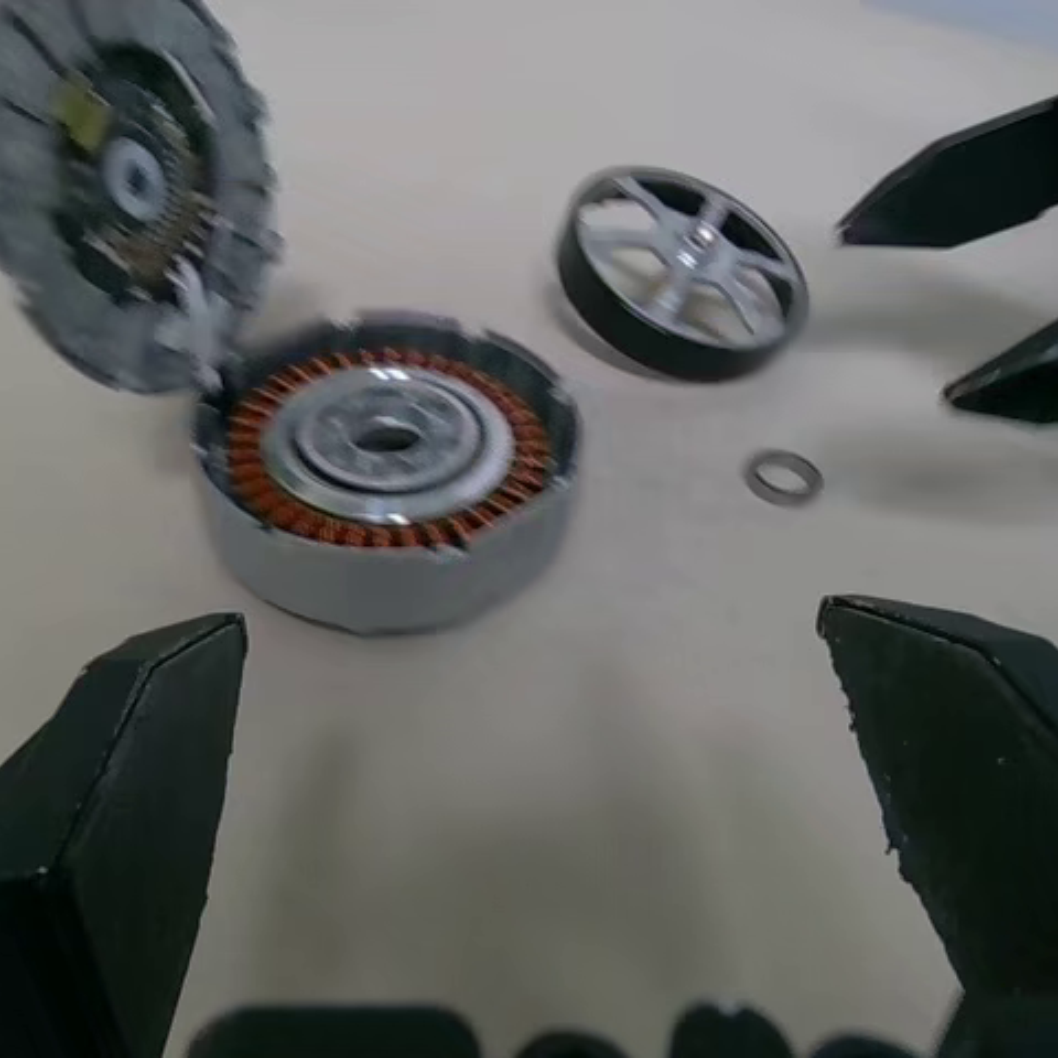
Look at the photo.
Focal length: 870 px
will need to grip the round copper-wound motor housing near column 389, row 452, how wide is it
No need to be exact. 69 mm.
